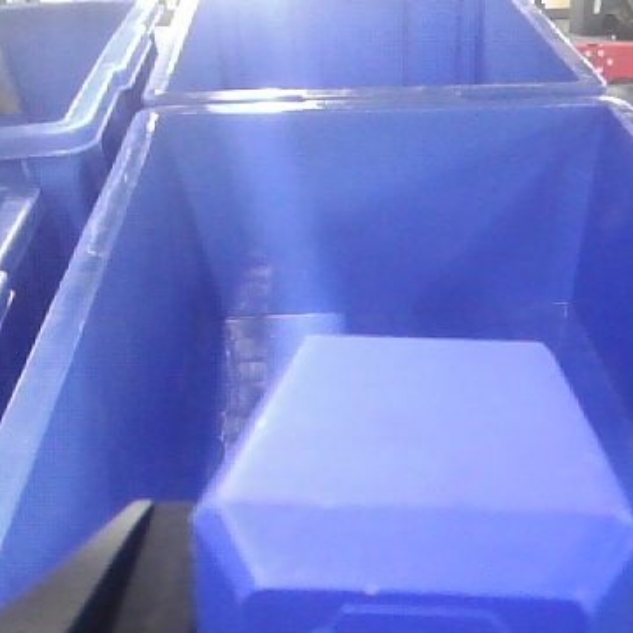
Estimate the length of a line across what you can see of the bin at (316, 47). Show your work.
Actual size ≈ 33.4 cm
Edge pixels: (164, 52), (567, 41)
Size in the image = √((567 − 164)² + (52 − 41)²) = 403 px
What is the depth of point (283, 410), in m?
0.10
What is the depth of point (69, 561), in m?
0.10
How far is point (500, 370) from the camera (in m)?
0.11
